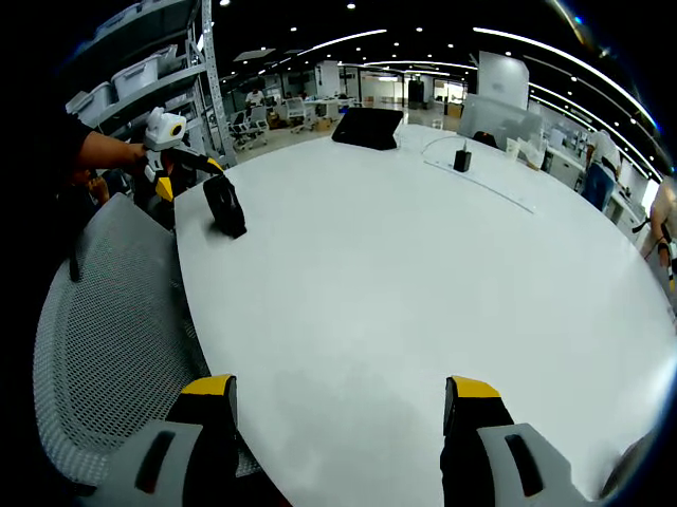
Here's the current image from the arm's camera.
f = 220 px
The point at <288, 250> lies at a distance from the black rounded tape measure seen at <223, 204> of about 0.137 meters.
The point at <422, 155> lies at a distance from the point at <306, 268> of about 0.507 meters.
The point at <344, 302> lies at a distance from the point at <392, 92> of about 6.061 meters.
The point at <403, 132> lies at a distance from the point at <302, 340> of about 0.914 meters.
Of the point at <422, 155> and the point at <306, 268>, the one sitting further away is the point at <422, 155>.
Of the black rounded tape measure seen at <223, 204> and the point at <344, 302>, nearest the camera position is the point at <344, 302>.
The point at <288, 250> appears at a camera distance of 0.276 meters.
